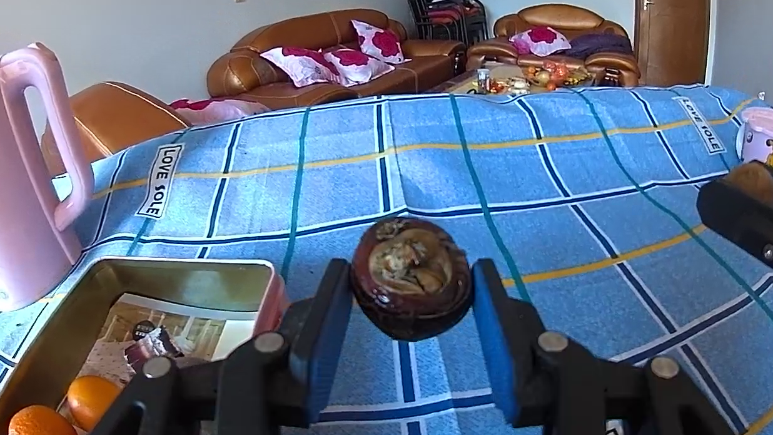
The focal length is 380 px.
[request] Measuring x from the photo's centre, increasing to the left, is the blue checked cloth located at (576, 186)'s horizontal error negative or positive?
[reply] negative
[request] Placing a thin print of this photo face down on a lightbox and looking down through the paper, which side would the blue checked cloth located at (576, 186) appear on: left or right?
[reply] left
